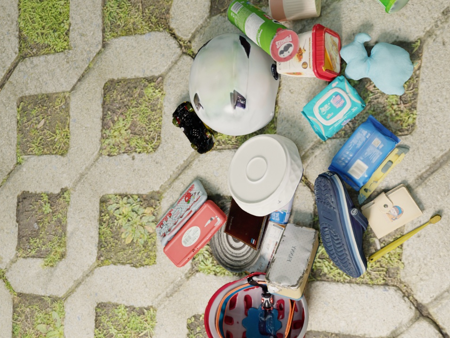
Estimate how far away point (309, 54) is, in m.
0.927
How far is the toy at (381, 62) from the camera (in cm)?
95.4
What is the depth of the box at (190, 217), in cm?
114.2
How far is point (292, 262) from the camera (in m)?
0.965
